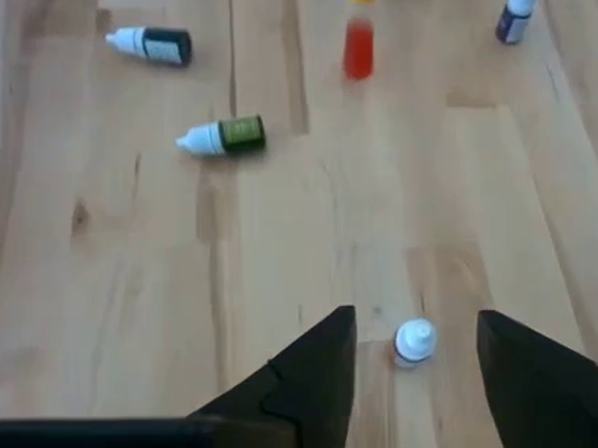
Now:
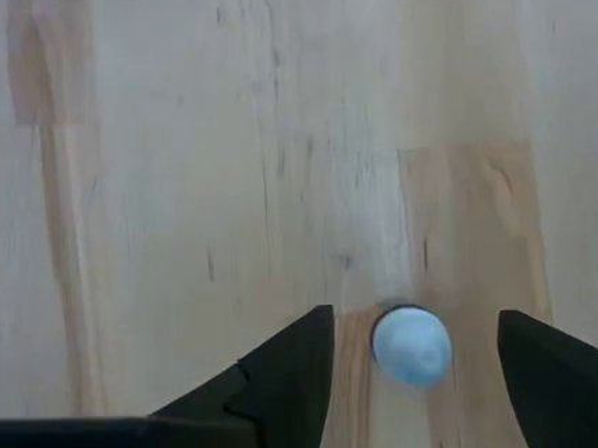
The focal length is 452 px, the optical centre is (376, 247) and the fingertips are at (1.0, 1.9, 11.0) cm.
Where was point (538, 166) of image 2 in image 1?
[484, 254]
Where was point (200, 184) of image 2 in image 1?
[295, 271]
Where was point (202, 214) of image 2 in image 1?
[295, 287]
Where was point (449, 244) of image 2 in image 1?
[437, 300]
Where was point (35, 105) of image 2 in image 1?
[208, 231]
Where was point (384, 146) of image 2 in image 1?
[396, 247]
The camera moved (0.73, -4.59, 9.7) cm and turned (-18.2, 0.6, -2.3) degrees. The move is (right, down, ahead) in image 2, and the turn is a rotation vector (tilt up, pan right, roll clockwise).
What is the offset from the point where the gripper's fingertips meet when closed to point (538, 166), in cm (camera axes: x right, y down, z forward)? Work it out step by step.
In image 1: (484, 254)
Lens distortion: small
Without the rotation = (484, 254) rotated by (18.2, -0.6, 2.3) degrees = (486, 111)
Parallax in y = 111 − 166 = -55 px
Pixels from centre = 111 − 247 = -136 px
Depth = (focal length × move down − pixels from centre × move ahead) / parallax = (452 × (-4.59) − (-136) × 9.7) / (-55) = (-2074.68 − (-1319.2)) / (-55) = -755.48 / (-55) = 13.7 cm
Right of the camera = (x − centre x) × depth / focal length = (538 − 376) × 13.7 / 452 = 4.9 cm
Down from the camera = (y − centre y) × depth / focal length = (166 − 247) × 13.7 / 452 = -2.5 cm
Offset = (right, down, depth) − fingertips = (4.9, -2.5, 13.7) − (1.0, 1.9, 11.0) = (3.9, -4.4, 2.7) cm
If I closed now, would that point be between the fingertips? no
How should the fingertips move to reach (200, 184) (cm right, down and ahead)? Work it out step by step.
In image 1: (295, 271)
Lens distortion: small
Without the rotation = (295, 271) rotated by (18.2, -0.6, 2.3) degrees = (289, 121)
Parallax in x = 289 − 200 = 89 px
Pixels from centre = 289 − 376 = -87 px
Depth = (focal length × move right − pixels from centre × move ahead) / parallax = (452 × 0.73 − (-87) × 9.7) / 89 = (329.96 − (-843.9)) / 89 = 1173.86 / 89 = 13.2 cm
Right of the camera = (x − centre x) × depth / focal length = (200 − 376) × 13.2 / 452 = -5.1 cm
Down from the camera = (y − centre y) × depth / focal length = (184 − 247) × 13.2 / 452 = -1.8 cm
Offset = (right, down, depth) − fingertips = (-5.1, -1.8, 13.2) − (1.0, 1.9, 11.0) = (-6.1, -3.7, 2.2) cm
If I closed now, would that point be between the fingertips? no
